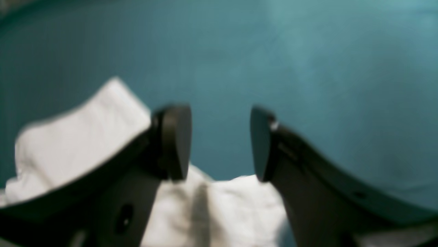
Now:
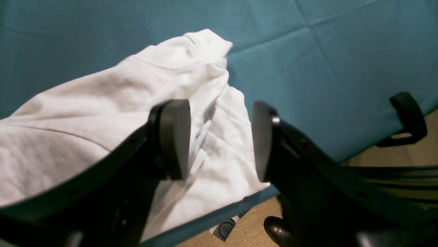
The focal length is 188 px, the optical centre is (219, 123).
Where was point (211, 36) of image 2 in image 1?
[267, 187]
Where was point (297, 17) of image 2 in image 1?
[386, 169]
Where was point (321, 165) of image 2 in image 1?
on the gripper
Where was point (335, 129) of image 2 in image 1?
out of view
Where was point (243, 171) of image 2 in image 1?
out of view
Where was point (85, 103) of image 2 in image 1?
hidden
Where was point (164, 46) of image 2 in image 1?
[214, 187]
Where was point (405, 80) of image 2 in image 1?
out of view
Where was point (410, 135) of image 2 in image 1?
out of view
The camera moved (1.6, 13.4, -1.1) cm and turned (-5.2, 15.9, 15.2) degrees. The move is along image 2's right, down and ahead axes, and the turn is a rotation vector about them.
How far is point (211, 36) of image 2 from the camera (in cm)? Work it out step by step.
Same point in image 1: (267, 187)
Lens distortion: small
Corrected for the turn = (267, 187) rotated by (5.2, -15.9, -15.2) degrees = (226, 159)
Shift in y = 159 - 36 = 123 px
Pixels from centre = 159 - 123 = 36 px
Depth = (focal length * move down - pixels from centre * move ahead) / shift = (188 * 13.4 - 36 * (-1.1)) / 123 = (2519.2 - (-39.6)) / 123 = 2558.8 / 123 = 20.8 cm
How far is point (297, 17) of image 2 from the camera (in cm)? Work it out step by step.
Same point in image 1: (386, 169)
Lens distortion: small
Corrected for the turn = (386, 169) rotated by (5.2, -15.9, -15.2) degrees = (312, 114)
Shift in y = 114 - 17 = 97 px
Pixels from centre = 114 - 123 = -9 px
Depth = (focal length * move down - pixels from centre * move ahead) / shift = (188 * 13.4 - (-9) * (-1.1)) / 97 = (2519.2 - 9.9) / 97 = 2509.3 / 97 = 25.9 cm
